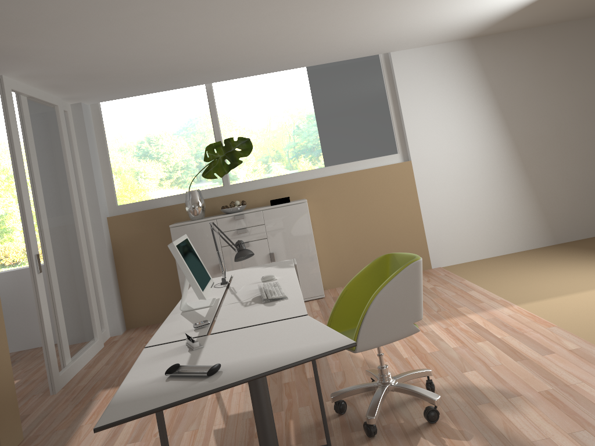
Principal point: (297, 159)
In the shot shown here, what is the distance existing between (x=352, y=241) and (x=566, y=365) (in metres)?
3.19

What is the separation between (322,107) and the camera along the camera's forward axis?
6.18 meters

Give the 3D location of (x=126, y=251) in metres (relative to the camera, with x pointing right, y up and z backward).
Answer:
(-1.96, -1.06, -5.88)

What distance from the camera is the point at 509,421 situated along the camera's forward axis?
2496 mm

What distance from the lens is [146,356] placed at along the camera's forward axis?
2.31 metres

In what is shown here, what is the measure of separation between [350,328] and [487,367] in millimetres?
926

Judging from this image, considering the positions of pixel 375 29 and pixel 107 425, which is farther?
pixel 375 29

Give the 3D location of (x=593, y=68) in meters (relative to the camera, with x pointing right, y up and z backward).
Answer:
(3.62, 1.12, -6.26)

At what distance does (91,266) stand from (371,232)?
3.16 metres

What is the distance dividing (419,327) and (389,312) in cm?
159

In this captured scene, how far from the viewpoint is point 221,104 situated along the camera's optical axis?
612 cm

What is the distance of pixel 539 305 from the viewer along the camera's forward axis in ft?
13.4

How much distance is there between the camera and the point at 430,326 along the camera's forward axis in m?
4.06

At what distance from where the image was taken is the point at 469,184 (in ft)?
20.1

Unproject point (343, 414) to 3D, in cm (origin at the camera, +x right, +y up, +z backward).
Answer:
(26, -144, -288)

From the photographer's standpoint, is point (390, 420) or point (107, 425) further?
point (390, 420)

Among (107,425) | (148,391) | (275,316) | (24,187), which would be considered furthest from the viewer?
(24,187)

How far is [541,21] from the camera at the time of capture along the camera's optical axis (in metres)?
5.99

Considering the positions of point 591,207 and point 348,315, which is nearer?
point 348,315

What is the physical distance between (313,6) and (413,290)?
89.3 inches

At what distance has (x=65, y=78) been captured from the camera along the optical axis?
463 centimetres

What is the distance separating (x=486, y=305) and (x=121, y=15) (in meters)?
3.65

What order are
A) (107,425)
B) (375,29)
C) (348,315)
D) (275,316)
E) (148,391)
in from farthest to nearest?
(375,29) > (348,315) > (275,316) > (148,391) > (107,425)
